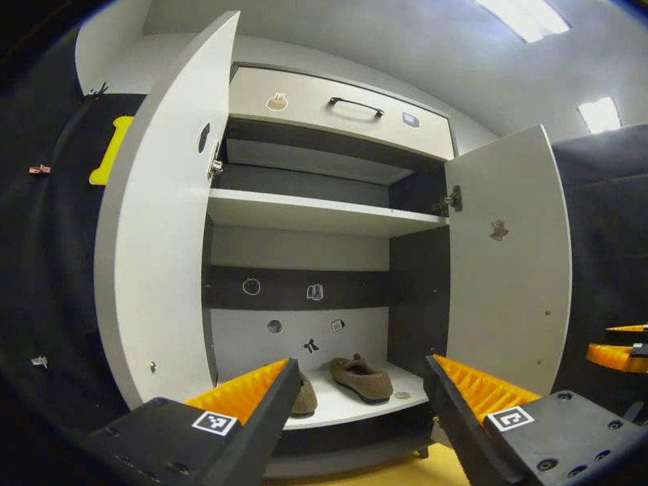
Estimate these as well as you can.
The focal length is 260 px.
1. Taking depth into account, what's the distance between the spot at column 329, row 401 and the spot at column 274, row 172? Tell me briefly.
~66.0 centimetres
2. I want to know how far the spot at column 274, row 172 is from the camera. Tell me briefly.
It's 67.8 centimetres away.
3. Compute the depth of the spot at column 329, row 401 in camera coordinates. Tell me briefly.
47.1 centimetres.
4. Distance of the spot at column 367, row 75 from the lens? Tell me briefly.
Looks like 143.1 centimetres.
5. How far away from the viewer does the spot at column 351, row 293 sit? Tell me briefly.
It's 69.7 centimetres away.
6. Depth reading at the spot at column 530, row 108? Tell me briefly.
About 134.7 centimetres.
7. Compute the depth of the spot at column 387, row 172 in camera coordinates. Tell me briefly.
About 66.1 centimetres.
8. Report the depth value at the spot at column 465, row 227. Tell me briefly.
About 45.4 centimetres from the camera.
